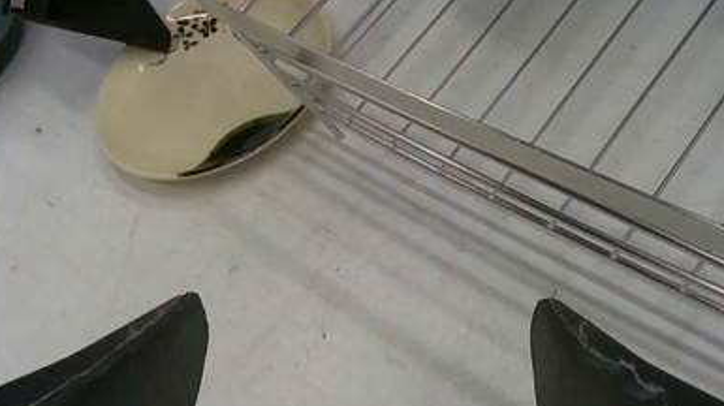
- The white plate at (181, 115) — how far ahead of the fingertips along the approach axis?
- Approximately 253 millimeters.
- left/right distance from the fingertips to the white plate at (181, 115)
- 125 millimeters left.
